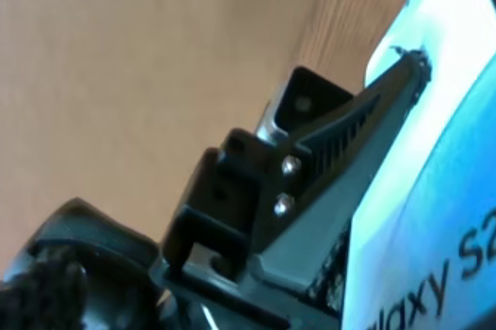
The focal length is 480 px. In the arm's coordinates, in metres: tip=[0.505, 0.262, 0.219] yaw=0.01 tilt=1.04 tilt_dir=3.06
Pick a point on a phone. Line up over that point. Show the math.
Phone: at (492, 220)
Going straight down, the gripper lands at: (406, 233)
Error right in the picture ≈ 0.023 m
Error up in the picture ≈ 0.018 m
Picture right, in the arm's axes = (cos(yaw), sin(yaw)) = (cos(0.01), sin(0.01)) = (1.000, 0.010)
Picture up, in the arm's axes = (-sin(yaw), cos(yaw)) = (-0.010, 1.000)
Move = error right * picture right + error up * picture up = 0.023 * (1.000, 0.010) + 0.018 * (-0.010, 1.000) = (0.023, 0.018) m
Goal = tip + move = (0.505, 0.262) + (0.023, 0.018) = (0.528, 0.280) m
Distance to move = sqrt(0.023^2 + 0.018^2) = 0.029 m
Already lined up (within 0.02 m)? 0.029 >= 0.02, so no
